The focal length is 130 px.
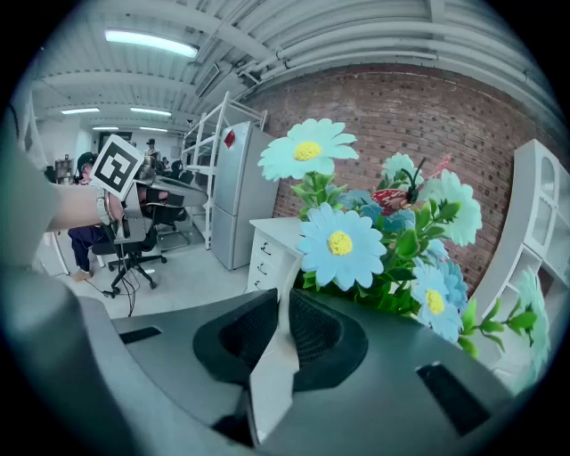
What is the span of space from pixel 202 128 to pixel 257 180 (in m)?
1.618

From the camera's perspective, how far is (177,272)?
1196 mm

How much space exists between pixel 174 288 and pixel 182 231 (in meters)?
1.234

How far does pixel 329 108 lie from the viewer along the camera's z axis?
103.5 cm

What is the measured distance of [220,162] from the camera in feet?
4.091

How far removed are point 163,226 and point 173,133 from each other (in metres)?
3.109

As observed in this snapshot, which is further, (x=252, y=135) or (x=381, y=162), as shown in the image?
(x=252, y=135)

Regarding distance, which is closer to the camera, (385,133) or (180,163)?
(385,133)

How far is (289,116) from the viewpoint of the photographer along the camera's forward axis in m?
1.348

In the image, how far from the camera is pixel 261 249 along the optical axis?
1003 mm

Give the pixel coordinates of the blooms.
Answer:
(343, 242)

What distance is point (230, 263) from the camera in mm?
1362

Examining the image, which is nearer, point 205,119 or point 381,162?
point 381,162

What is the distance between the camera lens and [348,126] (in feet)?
3.182

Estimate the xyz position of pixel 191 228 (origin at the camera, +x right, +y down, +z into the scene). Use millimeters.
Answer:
(-1637, 42, 2094)

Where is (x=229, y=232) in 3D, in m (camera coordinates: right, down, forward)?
(-0.544, 0.058, 1.256)

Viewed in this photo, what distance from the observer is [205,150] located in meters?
1.761

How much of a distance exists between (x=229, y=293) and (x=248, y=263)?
0.477 metres
